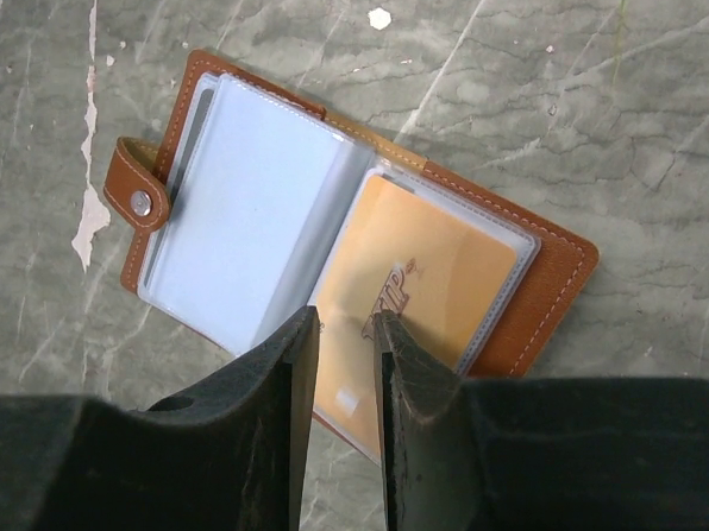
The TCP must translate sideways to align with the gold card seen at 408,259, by 1.7 cm right.
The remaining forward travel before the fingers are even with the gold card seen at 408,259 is 1.2 cm.
